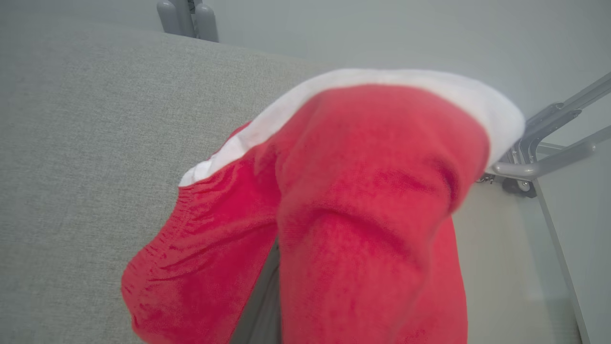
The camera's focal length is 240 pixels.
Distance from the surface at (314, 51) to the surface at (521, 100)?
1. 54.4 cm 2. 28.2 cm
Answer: 1
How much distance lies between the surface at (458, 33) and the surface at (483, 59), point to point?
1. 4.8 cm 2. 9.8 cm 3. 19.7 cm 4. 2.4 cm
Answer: 2
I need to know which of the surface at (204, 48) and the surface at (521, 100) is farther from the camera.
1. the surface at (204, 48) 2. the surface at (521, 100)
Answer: 2
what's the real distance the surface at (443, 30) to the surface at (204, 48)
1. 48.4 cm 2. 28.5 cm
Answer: 1
